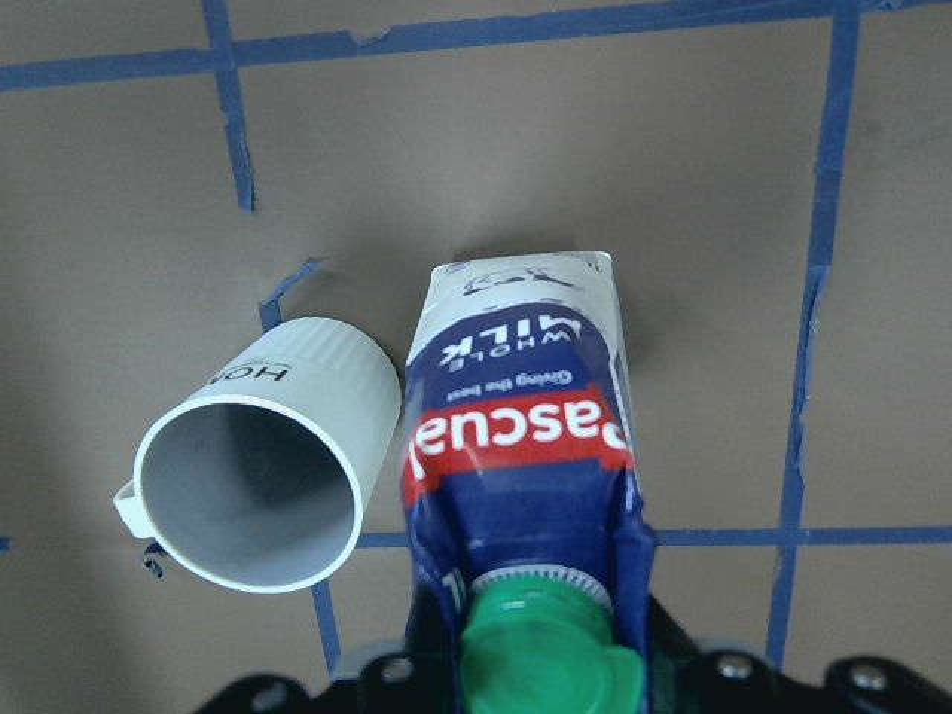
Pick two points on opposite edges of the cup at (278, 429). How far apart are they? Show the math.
True size ≈ 11.8 cm
Endpoints: (207, 577), (332, 320)
Size in the image = √((332 − 207)² + (577 − 320)²) = 286 px
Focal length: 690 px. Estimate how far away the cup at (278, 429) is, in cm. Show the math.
Distance = focal length × true size / size in the image = 690 × 11.8 / 286 = 28.5 cm
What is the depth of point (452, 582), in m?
0.13
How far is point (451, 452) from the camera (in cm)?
13.7
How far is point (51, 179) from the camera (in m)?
0.31
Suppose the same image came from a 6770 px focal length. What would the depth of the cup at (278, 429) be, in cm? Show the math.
Distance = focal length × true size / size in the image = 6770 × 11.8 / 286 = 279.3 cm
